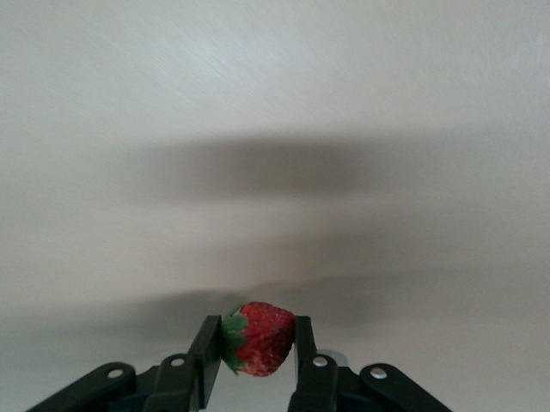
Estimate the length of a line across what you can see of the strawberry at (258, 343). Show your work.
Real span ≈ 3.2 cm
Endpoints: (258, 302), (258, 375)
Span in pixels = 375 - 302 = 73 px
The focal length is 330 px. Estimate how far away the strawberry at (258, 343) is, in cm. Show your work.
Distance = focal length × real span / span in pixels = 330 × 3.2 / 73 = 14.5 cm
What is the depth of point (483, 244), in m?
0.176
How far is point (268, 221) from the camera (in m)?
0.169
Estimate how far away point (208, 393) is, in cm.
13.4
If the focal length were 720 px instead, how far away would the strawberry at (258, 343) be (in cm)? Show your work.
Distance = focal length × real span / span in pixels = 720 × 3.2 / 73 = 31.6 cm
